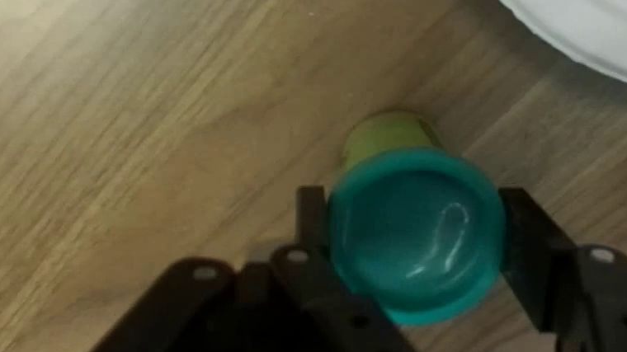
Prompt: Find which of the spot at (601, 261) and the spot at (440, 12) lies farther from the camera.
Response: the spot at (440, 12)

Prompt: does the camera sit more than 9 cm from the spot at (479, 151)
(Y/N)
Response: Y

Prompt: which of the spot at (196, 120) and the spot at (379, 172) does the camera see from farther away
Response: the spot at (196, 120)

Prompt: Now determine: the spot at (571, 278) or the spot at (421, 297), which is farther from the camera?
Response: the spot at (421, 297)

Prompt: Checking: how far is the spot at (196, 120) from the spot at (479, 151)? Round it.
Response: 10 cm

